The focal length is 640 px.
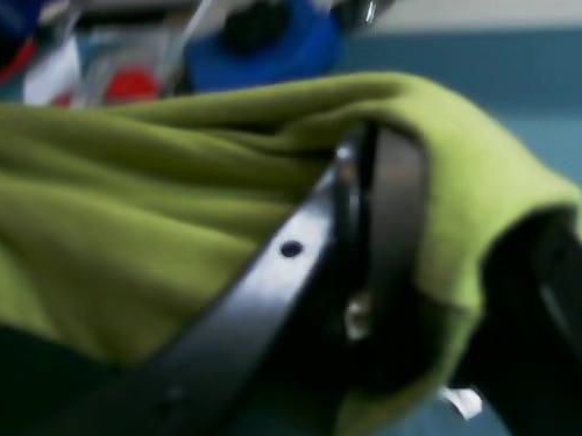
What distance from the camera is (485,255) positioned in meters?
0.09

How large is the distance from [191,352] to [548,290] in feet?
0.13

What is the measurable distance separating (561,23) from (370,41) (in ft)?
0.51

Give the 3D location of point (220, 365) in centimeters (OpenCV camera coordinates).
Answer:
(-0.6, 1.5, 6.8)

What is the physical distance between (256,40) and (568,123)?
271mm

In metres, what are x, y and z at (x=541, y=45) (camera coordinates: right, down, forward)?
(0.181, -0.125, 0.431)

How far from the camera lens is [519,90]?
1.378ft

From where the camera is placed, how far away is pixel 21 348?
1.772 ft

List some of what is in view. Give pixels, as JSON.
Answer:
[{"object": "t-shirt", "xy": [86, 214]}]

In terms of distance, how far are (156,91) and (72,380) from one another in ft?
0.89

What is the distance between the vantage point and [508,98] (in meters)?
0.42

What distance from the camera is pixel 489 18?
0.47 metres

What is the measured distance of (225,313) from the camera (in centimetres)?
7.5

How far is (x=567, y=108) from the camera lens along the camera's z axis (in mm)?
394

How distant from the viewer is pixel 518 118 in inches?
16.11
